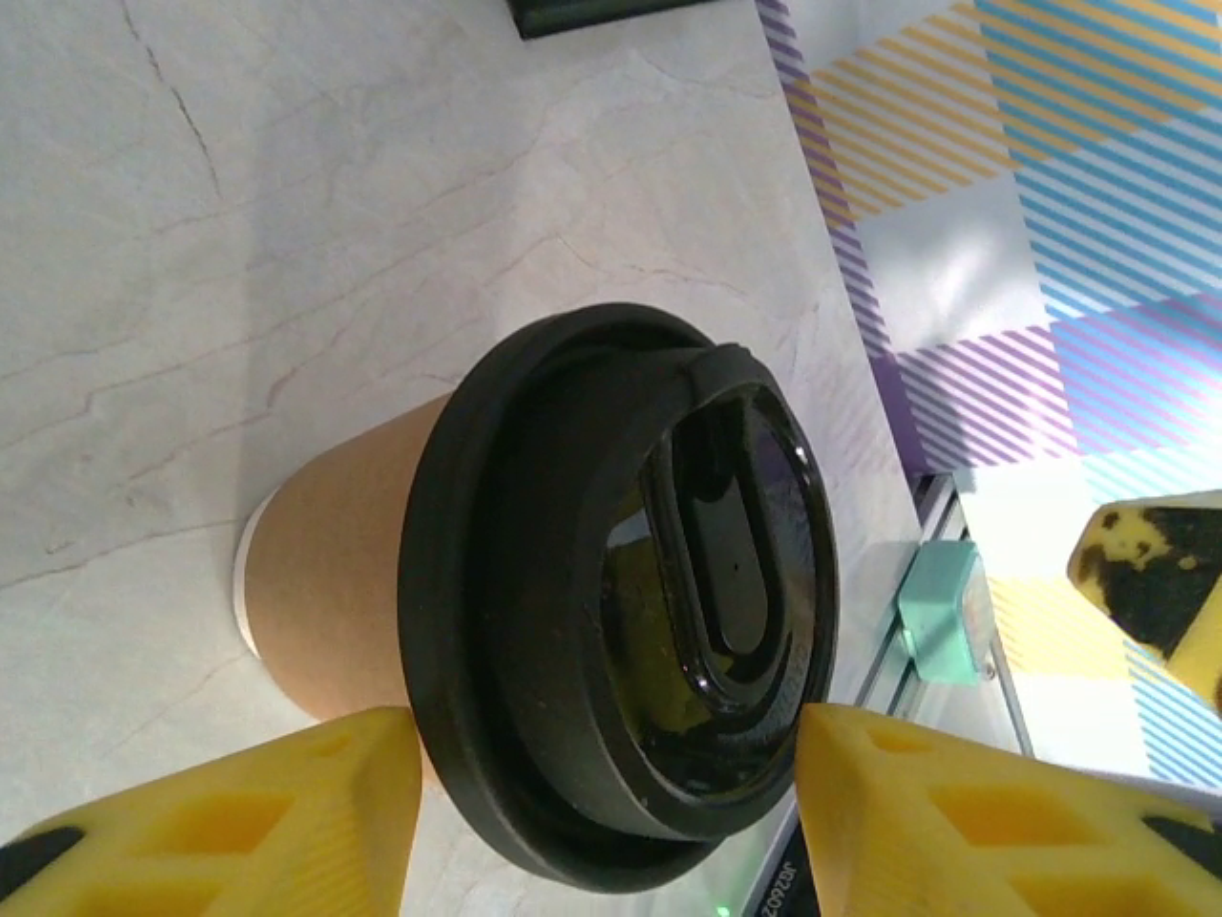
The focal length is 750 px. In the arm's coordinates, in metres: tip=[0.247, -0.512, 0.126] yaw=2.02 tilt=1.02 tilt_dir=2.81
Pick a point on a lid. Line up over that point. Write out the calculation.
Lid: pixel (617, 562)
Where the gripper would land: (606, 744)
Offset right in the image ≈ -0.003 m
Offset up in the image ≈ 0.022 m
Image right, in the arm's axes = (cos(yaw), sin(yaw)) = (cos(2.02), sin(2.02)) = (-0.434, 0.901)
Image up, in the arm's axes = (-sin(yaw), cos(yaw)) = (-0.901, -0.434)
Move = offset right × image right + offset up × image up = -0.003 × (-0.434, 0.901) + 0.022 × (-0.901, -0.434) = (-0.019, -0.012) m
Goal = tip + move = (0.247, -0.512) + (-0.019, -0.012) = (0.228, -0.524) m
Length of the move = √((-0.019)² + (-0.012)²) = 0.022 m
Lined up before moving (within 0.02 m)? 0.022 ≥ 0.02, so no
